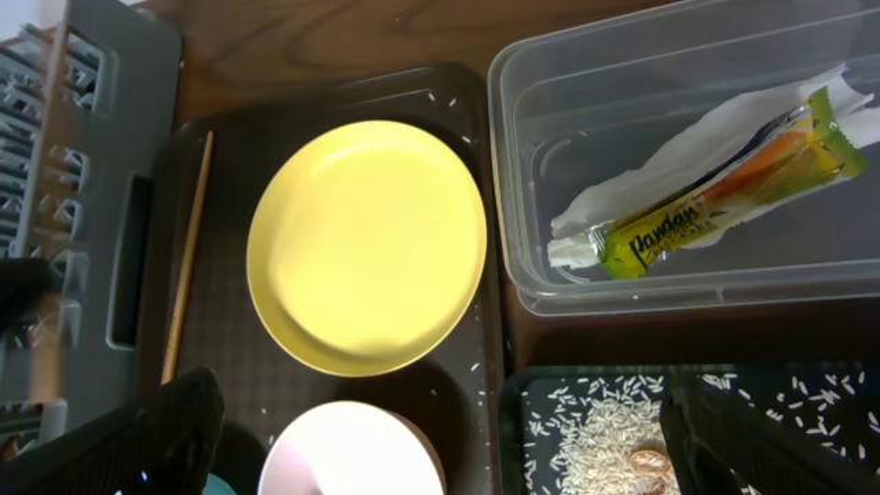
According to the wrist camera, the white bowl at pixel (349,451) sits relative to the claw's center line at 184 mm down.
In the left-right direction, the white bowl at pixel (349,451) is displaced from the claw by 60 mm left.
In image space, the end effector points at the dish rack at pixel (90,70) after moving up.
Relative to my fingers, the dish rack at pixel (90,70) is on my left.
